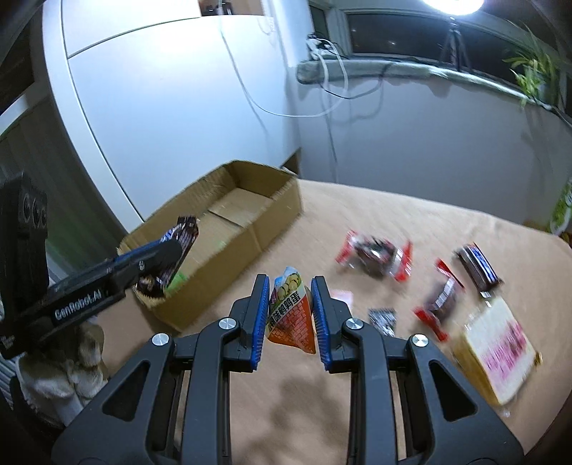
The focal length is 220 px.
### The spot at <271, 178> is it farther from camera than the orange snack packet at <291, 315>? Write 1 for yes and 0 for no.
1

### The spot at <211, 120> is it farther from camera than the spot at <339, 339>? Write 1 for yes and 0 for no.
1

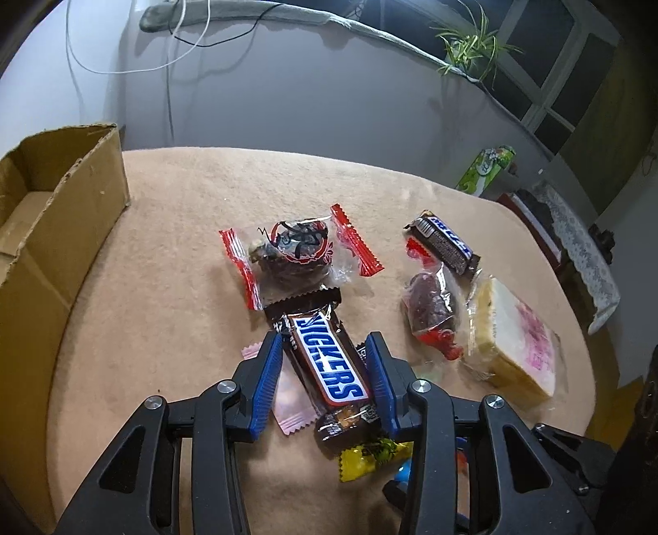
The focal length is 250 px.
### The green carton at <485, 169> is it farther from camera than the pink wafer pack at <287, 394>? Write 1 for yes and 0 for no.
1

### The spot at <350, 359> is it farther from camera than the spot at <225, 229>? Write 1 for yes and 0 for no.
0

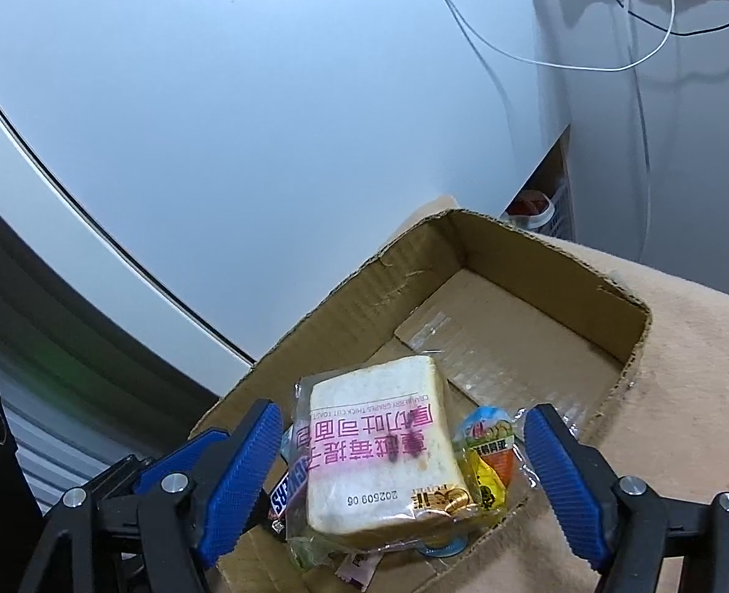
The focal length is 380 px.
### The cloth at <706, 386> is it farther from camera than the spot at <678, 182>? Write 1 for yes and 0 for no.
0

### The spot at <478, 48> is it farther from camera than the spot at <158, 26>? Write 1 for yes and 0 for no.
1

